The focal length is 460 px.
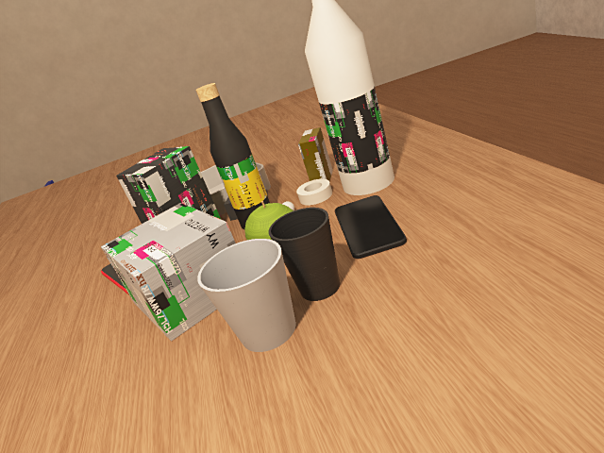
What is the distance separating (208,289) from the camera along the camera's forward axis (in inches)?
17.58

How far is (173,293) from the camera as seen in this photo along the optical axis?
54.0 cm

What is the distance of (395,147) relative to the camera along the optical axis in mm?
878

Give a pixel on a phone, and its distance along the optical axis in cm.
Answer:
[369,226], 63.2 cm

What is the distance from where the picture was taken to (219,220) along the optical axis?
0.573 meters

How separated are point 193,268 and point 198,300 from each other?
43mm

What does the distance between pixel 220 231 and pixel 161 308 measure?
0.112 m

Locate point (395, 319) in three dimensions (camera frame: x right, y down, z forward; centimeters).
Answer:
(9.7, 9.6, 47.2)

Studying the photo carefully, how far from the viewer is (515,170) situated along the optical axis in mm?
666

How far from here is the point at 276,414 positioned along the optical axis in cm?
41.1

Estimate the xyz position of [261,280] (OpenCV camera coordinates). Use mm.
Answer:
(-38, 52, 439)

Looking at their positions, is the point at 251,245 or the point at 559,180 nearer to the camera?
the point at 251,245

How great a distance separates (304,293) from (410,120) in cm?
59.3

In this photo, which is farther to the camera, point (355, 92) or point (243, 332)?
point (355, 92)

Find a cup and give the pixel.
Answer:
[255, 300]

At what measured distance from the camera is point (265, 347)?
19.07 inches

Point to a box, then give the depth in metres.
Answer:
(169, 265), 0.530 metres

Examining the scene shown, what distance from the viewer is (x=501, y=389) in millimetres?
367

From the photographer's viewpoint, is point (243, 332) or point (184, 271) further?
point (184, 271)

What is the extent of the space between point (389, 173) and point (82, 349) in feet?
1.682
